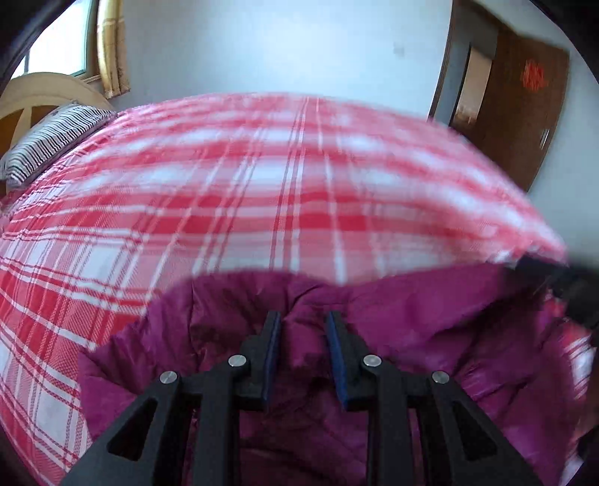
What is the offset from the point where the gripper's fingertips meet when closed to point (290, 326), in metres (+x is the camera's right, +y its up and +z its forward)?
(-0.007, -0.006, 0.002)

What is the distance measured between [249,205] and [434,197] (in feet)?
0.892

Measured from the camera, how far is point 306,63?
1.309 metres

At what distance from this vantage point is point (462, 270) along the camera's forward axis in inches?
6.33

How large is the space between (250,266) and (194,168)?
21.1 cm

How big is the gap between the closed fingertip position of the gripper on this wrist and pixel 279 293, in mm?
39

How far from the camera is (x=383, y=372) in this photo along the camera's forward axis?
0.230 ft

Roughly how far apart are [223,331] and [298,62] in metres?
1.933

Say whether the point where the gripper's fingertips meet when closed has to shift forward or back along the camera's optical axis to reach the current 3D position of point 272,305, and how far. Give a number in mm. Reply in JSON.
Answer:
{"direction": "forward", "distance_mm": 29}

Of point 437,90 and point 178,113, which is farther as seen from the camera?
point 437,90

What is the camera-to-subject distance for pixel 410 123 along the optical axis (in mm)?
696

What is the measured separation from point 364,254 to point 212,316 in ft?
0.474

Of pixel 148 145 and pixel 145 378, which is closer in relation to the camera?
pixel 145 378

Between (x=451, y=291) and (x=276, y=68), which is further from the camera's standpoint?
(x=276, y=68)

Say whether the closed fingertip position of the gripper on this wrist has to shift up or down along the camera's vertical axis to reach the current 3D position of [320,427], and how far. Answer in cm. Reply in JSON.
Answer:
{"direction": "down", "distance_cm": 6.3}

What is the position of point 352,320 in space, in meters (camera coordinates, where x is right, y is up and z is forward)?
(0.034, -0.043, 0.151)

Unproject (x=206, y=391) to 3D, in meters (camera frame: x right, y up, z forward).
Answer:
(-0.031, -0.043, 0.061)

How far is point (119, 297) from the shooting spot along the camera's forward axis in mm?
156

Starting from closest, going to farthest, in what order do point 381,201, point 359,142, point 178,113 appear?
point 381,201 → point 359,142 → point 178,113

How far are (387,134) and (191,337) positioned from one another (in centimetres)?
61.2

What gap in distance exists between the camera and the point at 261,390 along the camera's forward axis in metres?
0.068

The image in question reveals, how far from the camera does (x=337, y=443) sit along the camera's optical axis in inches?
3.94

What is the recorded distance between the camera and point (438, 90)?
1.396m

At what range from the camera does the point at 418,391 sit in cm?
6.4

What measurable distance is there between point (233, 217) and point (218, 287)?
0.333 feet

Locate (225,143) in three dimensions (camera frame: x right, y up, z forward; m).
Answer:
(-0.141, 0.209, 0.369)

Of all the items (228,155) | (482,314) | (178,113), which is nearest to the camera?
(482,314)
